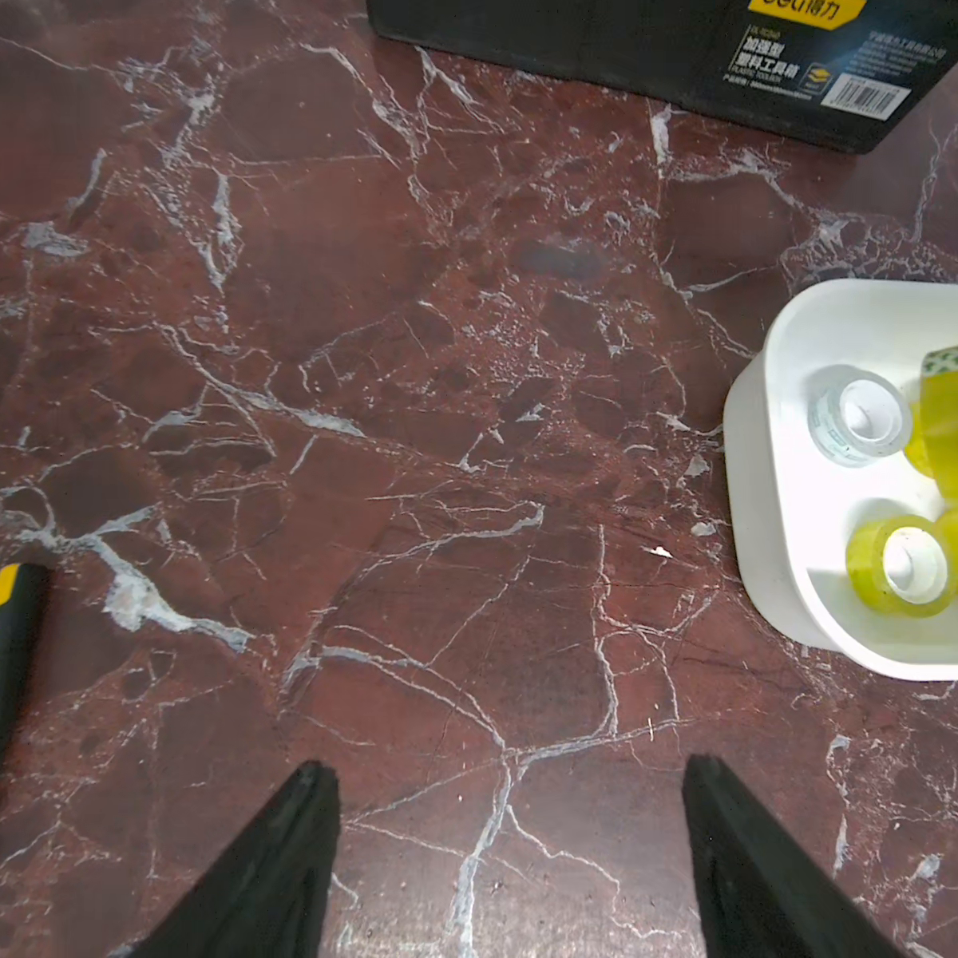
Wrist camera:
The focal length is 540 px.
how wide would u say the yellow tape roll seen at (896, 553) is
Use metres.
0.051 metres.
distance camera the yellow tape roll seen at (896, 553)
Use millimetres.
284 millimetres.
